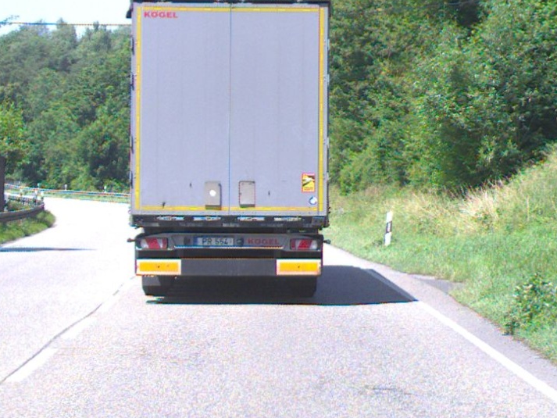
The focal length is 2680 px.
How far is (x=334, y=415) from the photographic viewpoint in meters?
18.1

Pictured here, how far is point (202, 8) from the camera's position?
3331 cm

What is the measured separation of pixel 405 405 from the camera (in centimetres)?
1895

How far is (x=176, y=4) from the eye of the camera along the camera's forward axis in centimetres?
3338

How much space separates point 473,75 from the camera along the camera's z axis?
262 feet

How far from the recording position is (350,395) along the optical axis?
19.6 m

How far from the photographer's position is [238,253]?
114 ft

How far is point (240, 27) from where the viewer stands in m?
33.4

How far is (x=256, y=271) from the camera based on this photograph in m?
33.6
